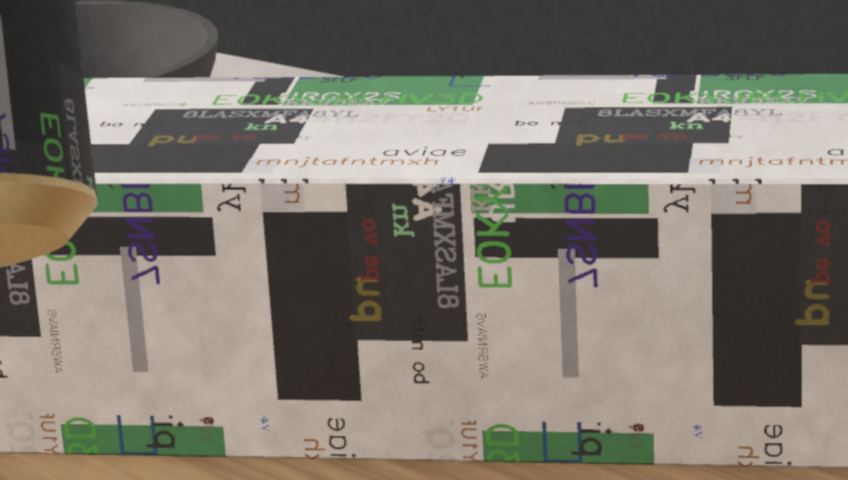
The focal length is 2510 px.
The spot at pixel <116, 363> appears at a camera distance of 20.6 inches.
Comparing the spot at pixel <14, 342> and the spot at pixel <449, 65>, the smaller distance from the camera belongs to the spot at pixel <14, 342>.
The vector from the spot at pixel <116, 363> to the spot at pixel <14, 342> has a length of 0.9 inches.
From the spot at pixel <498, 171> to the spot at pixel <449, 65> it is 91.4 inches.
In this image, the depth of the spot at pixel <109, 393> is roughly 20.8 inches.
